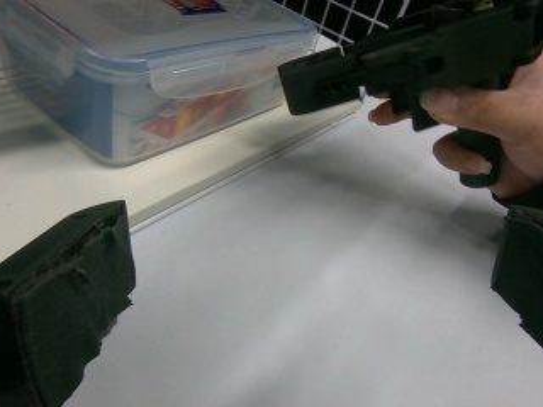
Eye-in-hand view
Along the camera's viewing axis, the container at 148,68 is 177 mm out.
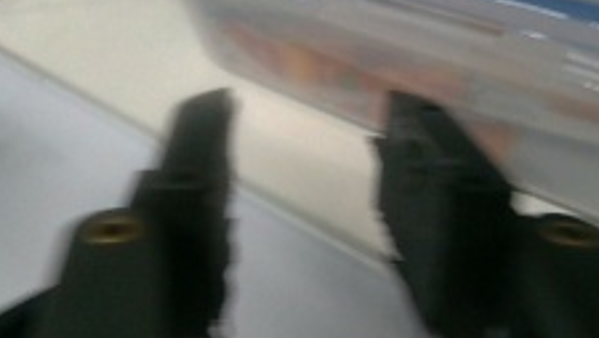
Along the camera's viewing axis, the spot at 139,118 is 197 mm out.
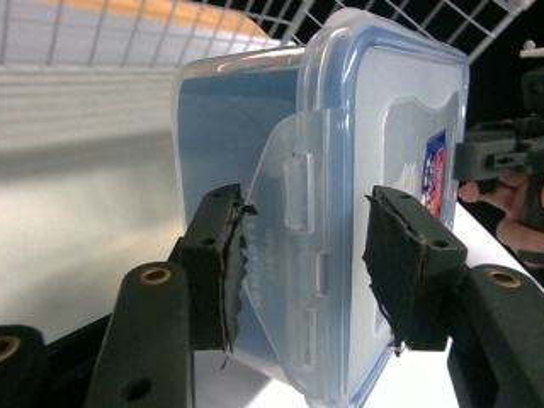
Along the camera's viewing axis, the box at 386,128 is 137 mm out.
